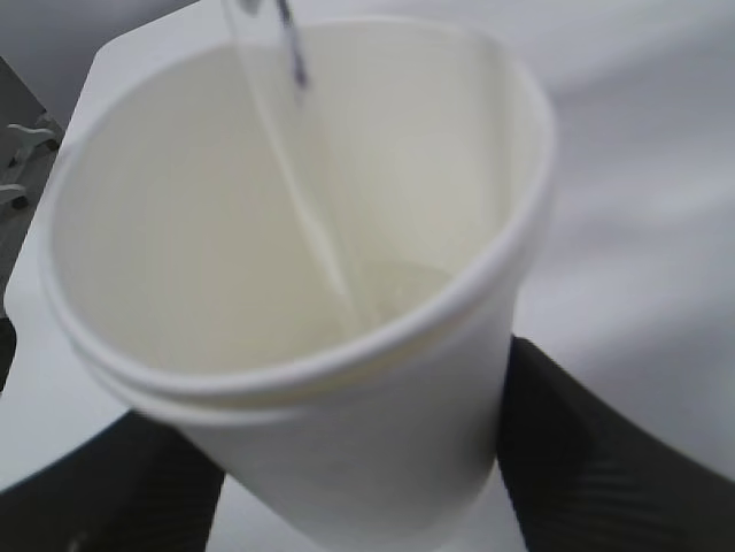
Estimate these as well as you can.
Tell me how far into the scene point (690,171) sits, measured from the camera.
257 millimeters.

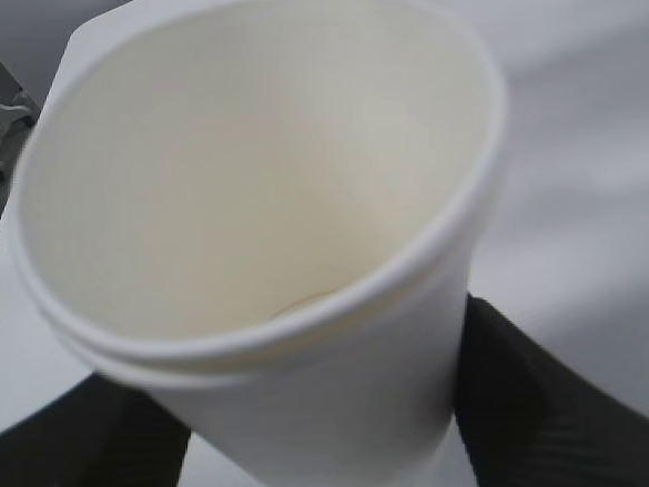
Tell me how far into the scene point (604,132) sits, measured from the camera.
267 millimeters.

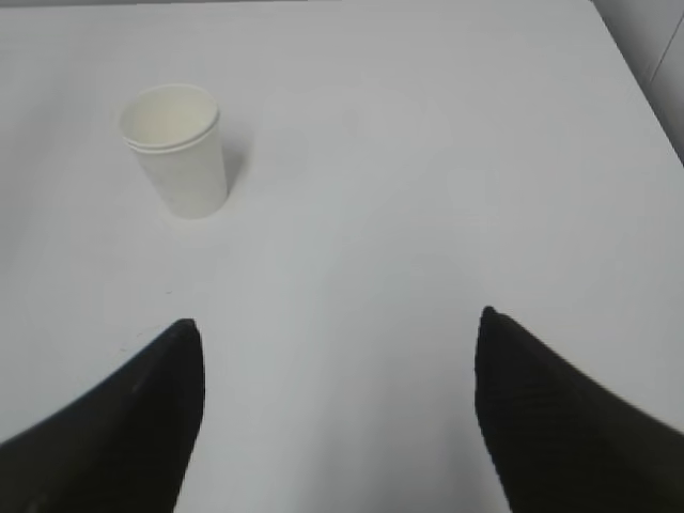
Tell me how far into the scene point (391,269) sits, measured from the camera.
408 millimeters.

